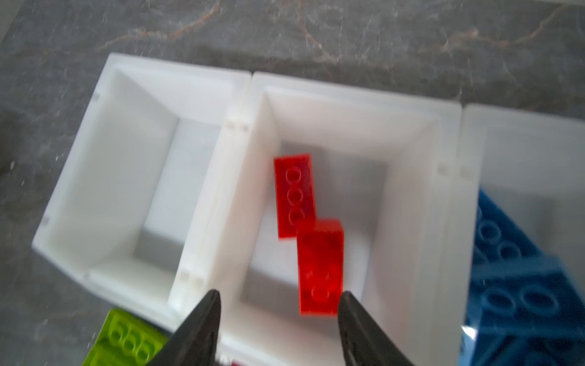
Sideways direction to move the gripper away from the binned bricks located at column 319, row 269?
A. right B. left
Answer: B
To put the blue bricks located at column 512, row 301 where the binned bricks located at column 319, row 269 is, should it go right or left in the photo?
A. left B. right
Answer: A
